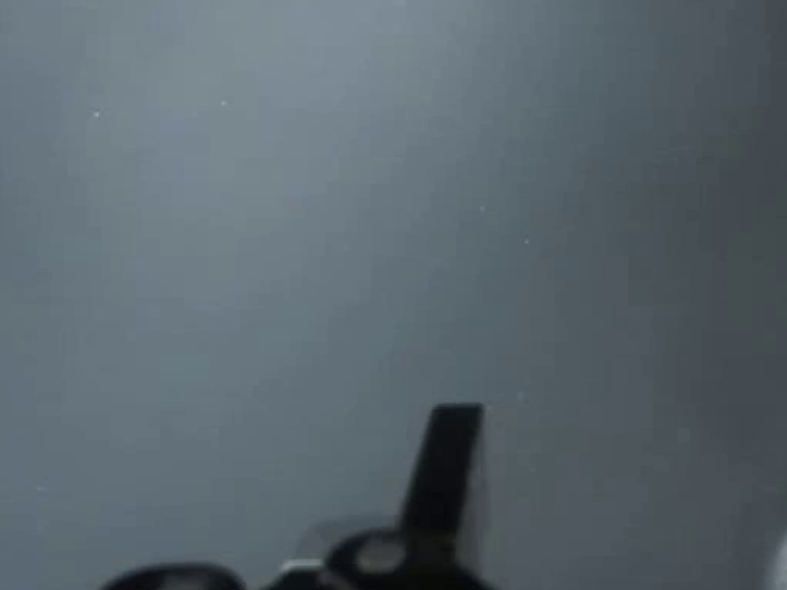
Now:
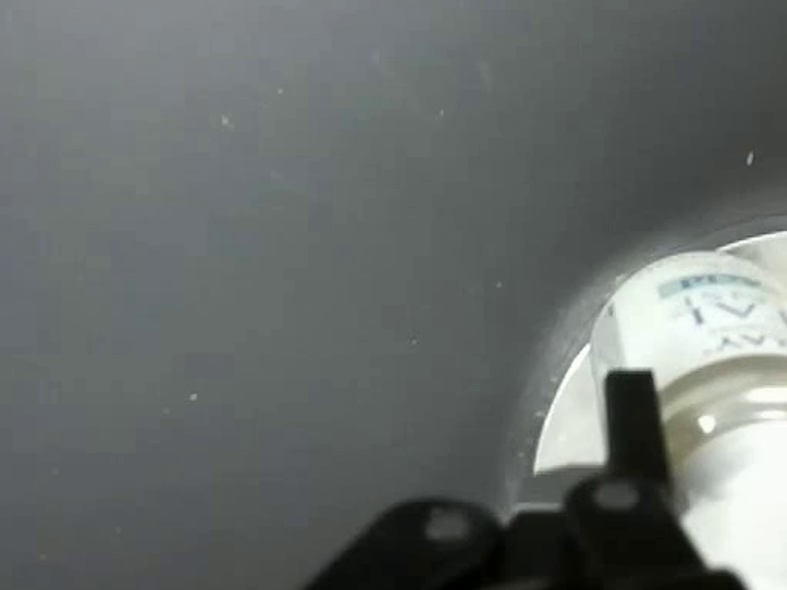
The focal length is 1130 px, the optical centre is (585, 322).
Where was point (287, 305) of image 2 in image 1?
out of view
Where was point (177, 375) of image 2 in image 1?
out of view
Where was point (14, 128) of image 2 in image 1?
hidden
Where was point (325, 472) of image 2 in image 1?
out of view
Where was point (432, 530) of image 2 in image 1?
on the gripper
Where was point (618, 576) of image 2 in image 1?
on the gripper
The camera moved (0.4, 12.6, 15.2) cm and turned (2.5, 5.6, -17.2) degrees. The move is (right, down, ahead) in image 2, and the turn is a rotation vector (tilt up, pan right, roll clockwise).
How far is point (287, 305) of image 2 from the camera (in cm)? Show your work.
Match in image 1: out of view, so can't triangulate
Depth ≈ 29.6 cm
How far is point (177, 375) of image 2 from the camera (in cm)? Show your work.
Match in image 1: out of view, so can't triangulate
Depth ≈ 30.2 cm
